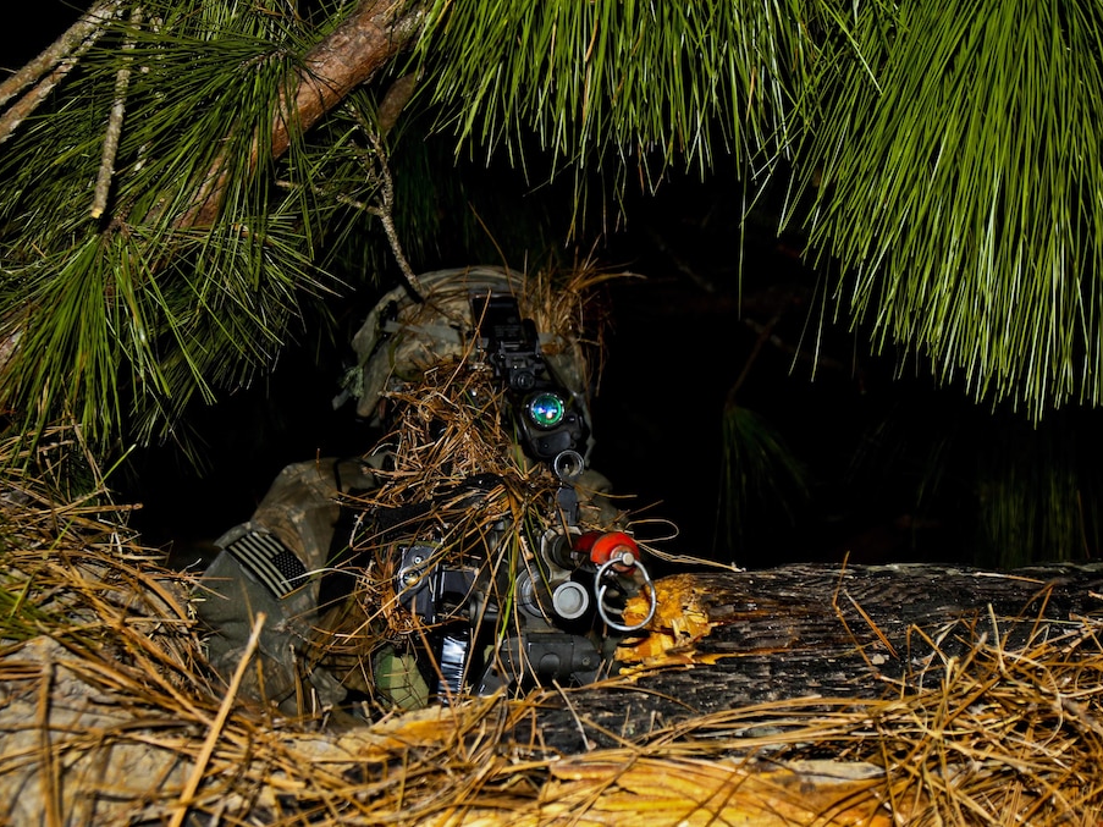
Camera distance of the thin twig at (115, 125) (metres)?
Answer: 0.998
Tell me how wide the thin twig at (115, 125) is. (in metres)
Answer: 0.011
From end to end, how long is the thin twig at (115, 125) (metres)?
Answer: 0.177
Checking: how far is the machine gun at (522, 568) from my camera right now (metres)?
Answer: 1.185
